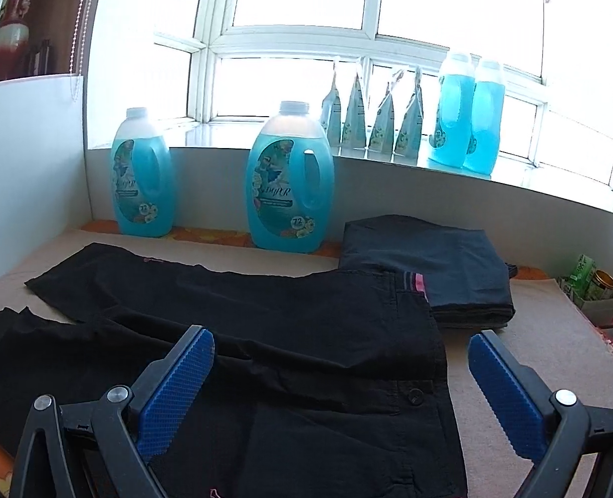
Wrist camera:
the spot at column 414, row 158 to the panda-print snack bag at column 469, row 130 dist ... Panda-print snack bag not found.
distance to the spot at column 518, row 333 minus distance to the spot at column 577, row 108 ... -523 mm.
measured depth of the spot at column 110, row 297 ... 378 mm.
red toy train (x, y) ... No red toy train in this image.
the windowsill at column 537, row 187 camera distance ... 546 mm.
